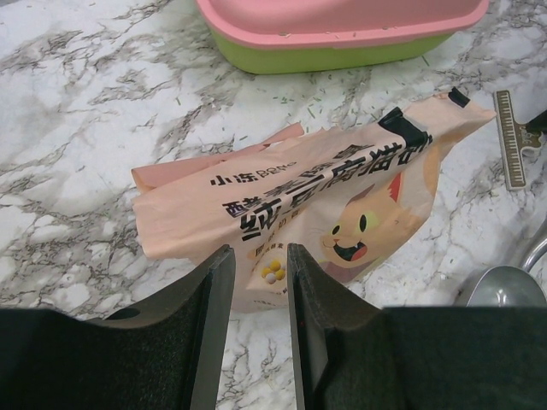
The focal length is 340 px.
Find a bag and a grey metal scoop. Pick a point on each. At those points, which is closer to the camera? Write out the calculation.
Bag: pixel (348, 194), depth ≈ 24.1 cm
Grey metal scoop: pixel (500, 286), depth ≈ 36.3 cm
Comparison: 24.1 < 36.3
Answer: bag
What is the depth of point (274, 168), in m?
0.247
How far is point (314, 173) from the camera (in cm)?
20.3
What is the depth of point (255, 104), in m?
0.402
